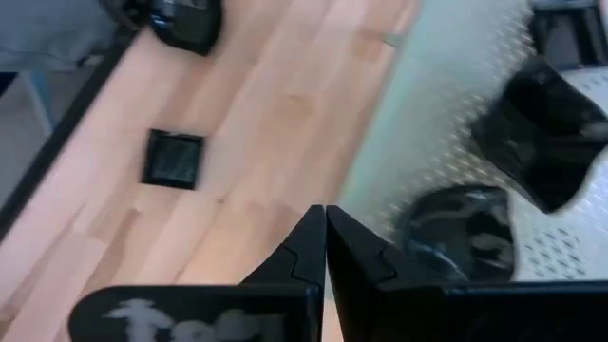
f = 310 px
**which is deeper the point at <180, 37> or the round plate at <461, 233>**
The point at <180, 37> is deeper.

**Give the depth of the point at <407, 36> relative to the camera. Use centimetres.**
24.7 cm.

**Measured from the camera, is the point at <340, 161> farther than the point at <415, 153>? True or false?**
true

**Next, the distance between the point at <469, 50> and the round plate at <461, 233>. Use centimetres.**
That's roughly 15.2 cm.

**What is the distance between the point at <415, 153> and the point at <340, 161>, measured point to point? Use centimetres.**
It's about 15.3 cm.

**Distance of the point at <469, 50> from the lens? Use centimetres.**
I'd say 25.4 cm.

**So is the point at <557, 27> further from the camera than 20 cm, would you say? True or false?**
true

